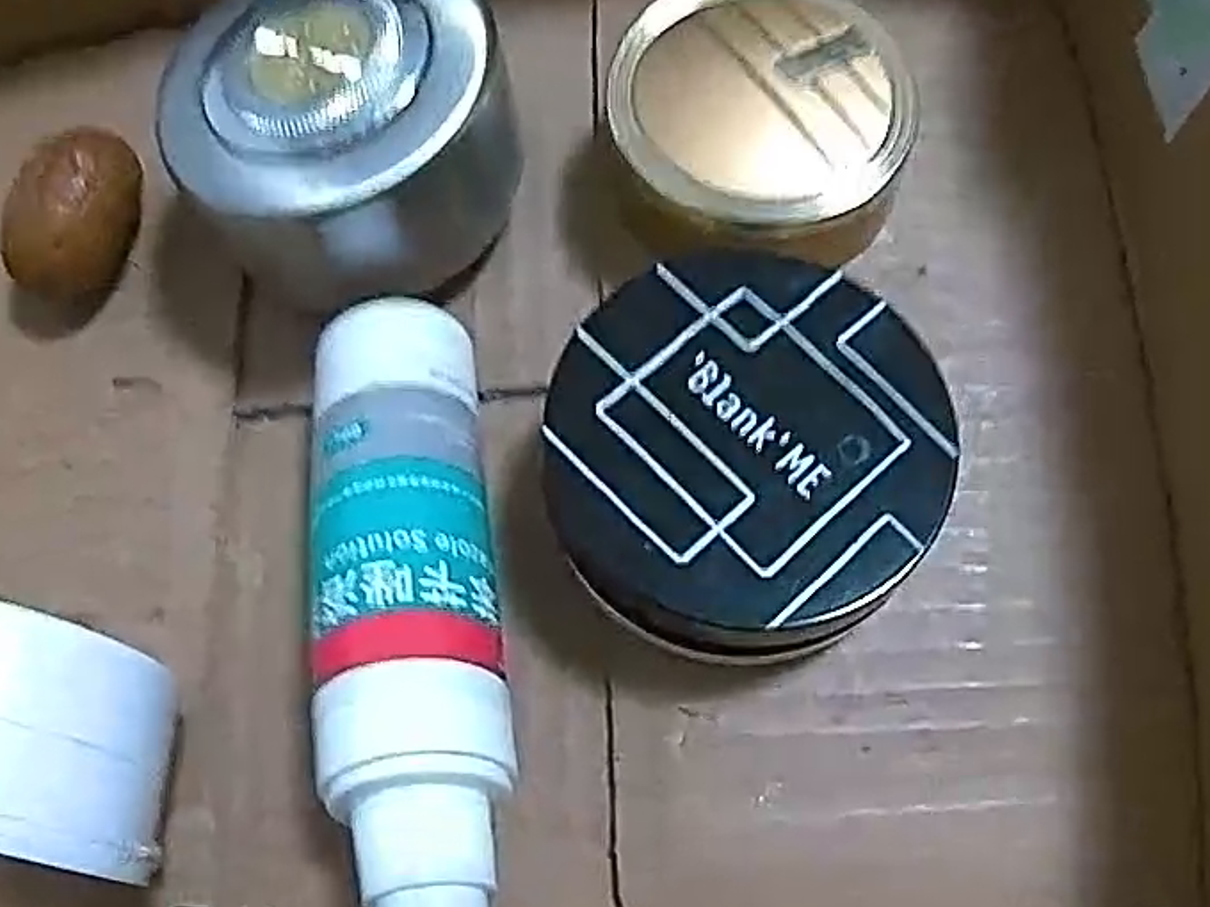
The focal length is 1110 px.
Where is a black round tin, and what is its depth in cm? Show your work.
Position in the image: (748, 461)
Edges: (543, 416), (955, 499)
Span in the image = √((955 - 543)² + (499 - 416)²) = 420 px
Physical span ≈ 7.3 cm
Distance = focal length · physical span / span in the image = 1110 · 7.3 / 420 = 19.3 cm
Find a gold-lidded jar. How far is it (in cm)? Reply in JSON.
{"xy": [766, 114], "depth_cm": 20.2}
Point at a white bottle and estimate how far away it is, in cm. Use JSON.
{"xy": [410, 639], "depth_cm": 17.1}
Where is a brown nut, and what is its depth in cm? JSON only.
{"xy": [72, 212], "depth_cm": 20.3}
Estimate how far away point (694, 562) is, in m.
0.184
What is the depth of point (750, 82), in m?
0.203
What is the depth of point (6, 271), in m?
0.220
